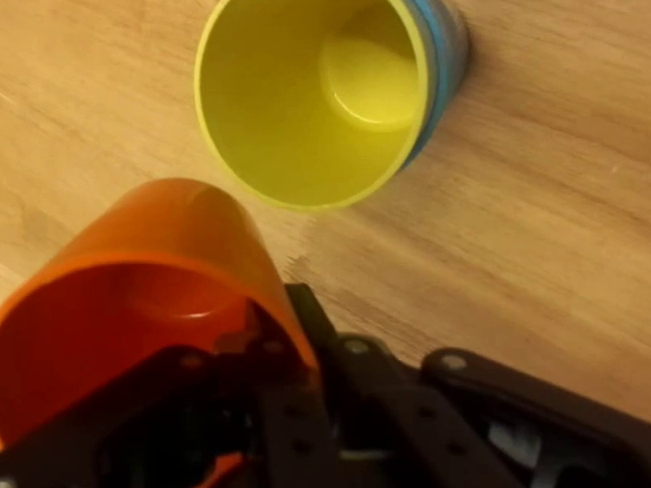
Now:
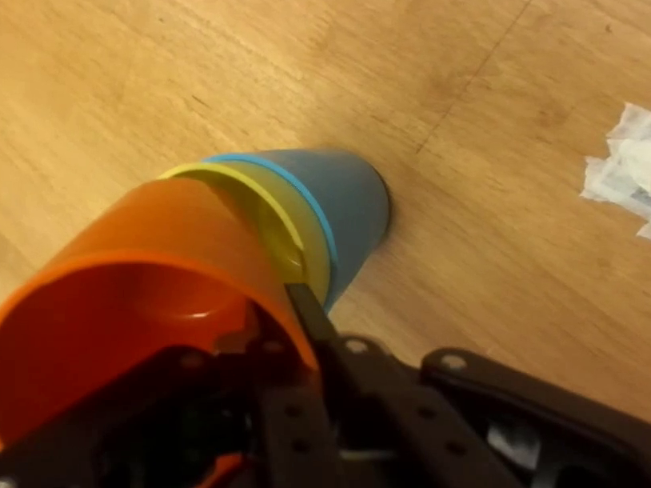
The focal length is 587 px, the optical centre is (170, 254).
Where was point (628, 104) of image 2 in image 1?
out of view
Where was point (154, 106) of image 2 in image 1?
[181, 13]
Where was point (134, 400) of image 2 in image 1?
on the gripper
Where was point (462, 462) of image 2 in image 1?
on the gripper
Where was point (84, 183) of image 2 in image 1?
[117, 124]
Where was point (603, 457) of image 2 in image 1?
on the gripper
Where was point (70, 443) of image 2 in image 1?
on the gripper
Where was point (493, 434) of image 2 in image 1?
on the gripper
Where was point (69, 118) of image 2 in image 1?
[91, 58]
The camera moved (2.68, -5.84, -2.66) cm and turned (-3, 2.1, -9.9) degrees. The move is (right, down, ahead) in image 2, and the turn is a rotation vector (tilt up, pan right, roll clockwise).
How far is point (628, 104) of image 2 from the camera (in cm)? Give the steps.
In image 1: out of view, so can't triangulate
Estimated depth ≈ 20.3 cm
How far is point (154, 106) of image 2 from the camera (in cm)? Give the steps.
In image 1: (181, 13)
Lens distortion: small
Without the rotation = (181, 13) rotated by (3, -2.1, 9.9) degrees = (204, -19)
Disparity in y = -19 - 106 = -125 px
Pixels from centre = -19 - 254 = -273 px
Depth = (focal length · move down - pixels from centre · move ahead) / disparity = (587 · (-5.84) - (-273) · (-2.66)) / (-125) = (-3428.08 - 726.18) / (-125) = -4154.26 / (-125) = 33.2 cm
